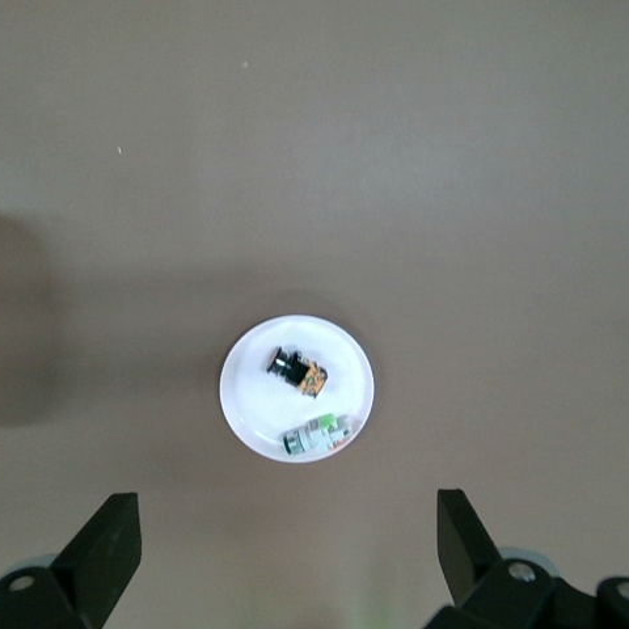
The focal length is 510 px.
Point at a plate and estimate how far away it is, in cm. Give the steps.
Pixel: (250, 395)
Edge pixels: (243, 335), (349, 442)
Apparent size = √((349 − 243)² + (442 − 335)²) = 151 px
Real size ≈ 18.2 cm
Distance = focal length × real size / apparent size = 510 × 18.2 / 151 = 61.5 cm
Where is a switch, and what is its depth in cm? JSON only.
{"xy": [296, 370], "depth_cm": 59.3}
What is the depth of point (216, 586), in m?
0.679
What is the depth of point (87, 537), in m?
0.123
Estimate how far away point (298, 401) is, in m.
0.626
